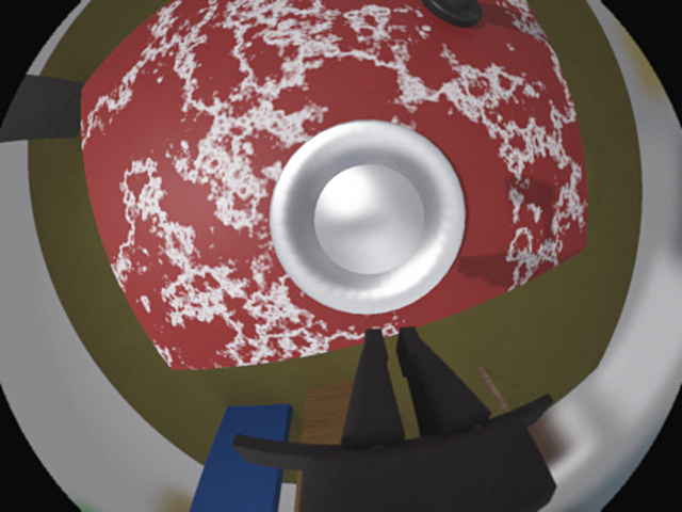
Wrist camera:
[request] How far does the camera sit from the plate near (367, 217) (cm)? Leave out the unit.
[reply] 24.6
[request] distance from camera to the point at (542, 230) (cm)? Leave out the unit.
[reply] 25.5
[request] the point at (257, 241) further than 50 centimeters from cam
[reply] No
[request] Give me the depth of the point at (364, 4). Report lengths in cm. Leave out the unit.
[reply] 15.7
